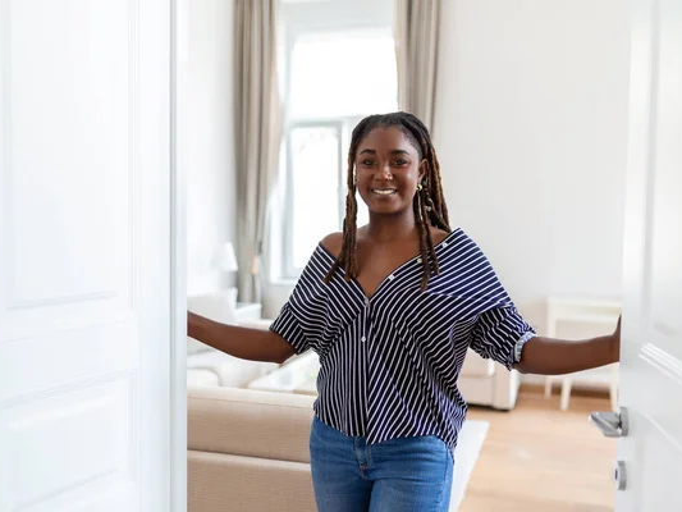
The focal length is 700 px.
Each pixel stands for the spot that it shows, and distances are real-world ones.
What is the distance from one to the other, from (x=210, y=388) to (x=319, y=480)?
3.13ft

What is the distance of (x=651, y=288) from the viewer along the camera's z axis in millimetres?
1083

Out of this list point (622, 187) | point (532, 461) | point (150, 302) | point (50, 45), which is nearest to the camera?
point (50, 45)

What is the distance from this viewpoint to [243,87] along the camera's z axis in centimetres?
595

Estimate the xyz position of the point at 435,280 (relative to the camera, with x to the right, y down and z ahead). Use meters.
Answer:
(0.18, 0.05, 1.33)

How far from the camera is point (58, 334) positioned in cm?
102

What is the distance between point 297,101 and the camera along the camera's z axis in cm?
599

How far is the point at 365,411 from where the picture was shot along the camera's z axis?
51.0 inches

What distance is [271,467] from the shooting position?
2011 millimetres

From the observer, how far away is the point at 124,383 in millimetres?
1180

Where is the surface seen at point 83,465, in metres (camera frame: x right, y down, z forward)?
(-0.40, 0.33, 1.09)

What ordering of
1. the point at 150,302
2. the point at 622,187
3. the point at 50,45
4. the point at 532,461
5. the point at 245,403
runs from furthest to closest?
the point at 622,187 → the point at 532,461 → the point at 245,403 → the point at 150,302 → the point at 50,45

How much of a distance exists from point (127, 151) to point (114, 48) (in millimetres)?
165

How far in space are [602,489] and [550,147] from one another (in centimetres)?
276

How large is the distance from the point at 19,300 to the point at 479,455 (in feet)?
10.1

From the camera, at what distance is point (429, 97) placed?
5343 mm

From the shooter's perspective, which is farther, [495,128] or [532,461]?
[495,128]

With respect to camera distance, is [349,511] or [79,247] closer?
[79,247]

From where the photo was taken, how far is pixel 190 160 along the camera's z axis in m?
5.27

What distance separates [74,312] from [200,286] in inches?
177

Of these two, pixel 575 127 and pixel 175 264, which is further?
pixel 575 127

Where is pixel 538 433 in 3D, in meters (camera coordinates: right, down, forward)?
(1.15, 1.04, 4.09)

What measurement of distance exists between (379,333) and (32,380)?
0.61 m
